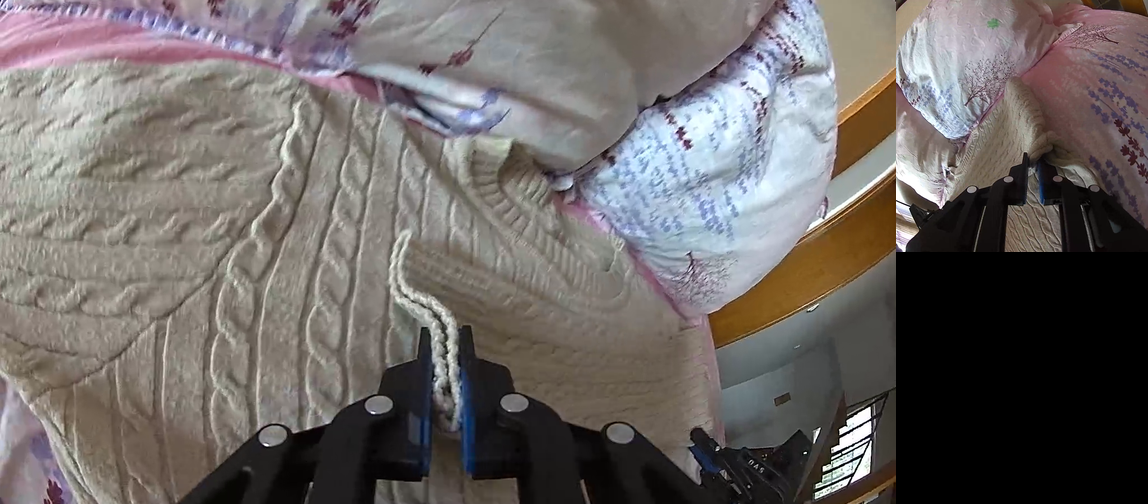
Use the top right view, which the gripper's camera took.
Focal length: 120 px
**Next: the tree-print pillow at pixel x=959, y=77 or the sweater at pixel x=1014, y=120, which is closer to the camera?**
The sweater is nearer the lens.

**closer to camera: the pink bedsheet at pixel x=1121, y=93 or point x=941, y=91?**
The pink bedsheet at pixel x=1121, y=93, by the look of it.

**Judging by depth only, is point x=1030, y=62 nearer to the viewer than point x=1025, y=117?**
no

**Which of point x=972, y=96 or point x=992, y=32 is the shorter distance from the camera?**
It looks like point x=992, y=32 is nearer.

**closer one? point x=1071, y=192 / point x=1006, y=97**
The closer one is point x=1071, y=192.

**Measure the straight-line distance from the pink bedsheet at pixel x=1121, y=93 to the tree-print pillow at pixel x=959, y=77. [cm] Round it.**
~25cm

